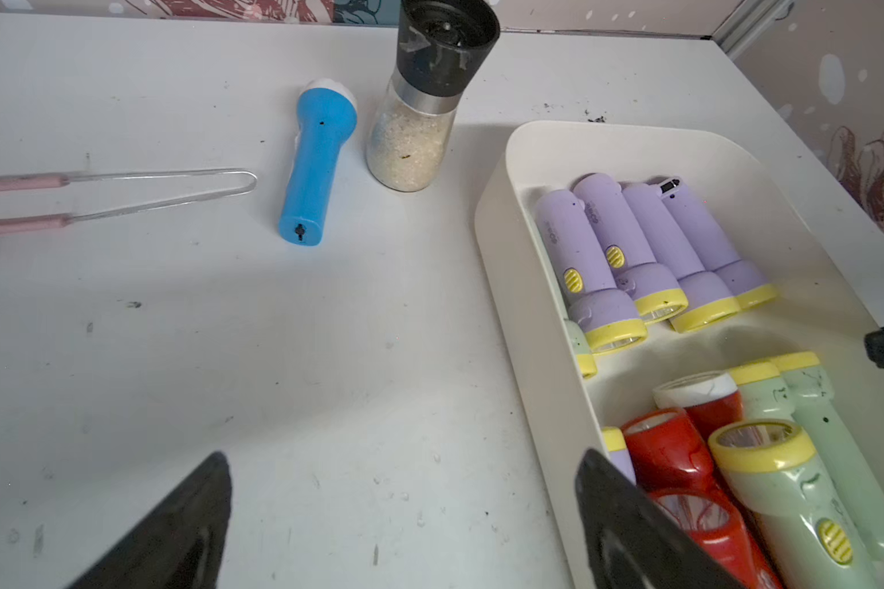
[request] Still short of the cream-white shallow plastic tray near (818,318) after the jaws advance 0.1 m straight ahead?
(A) Yes (B) No
[reply] (A) Yes
[request] How far must the arm move sideways so the gripper is aligned with the cream-white shallow plastic tray near (818,318)?
(A) right by 0.31 m (B) left by 0.31 m
[reply] (A) right by 0.31 m
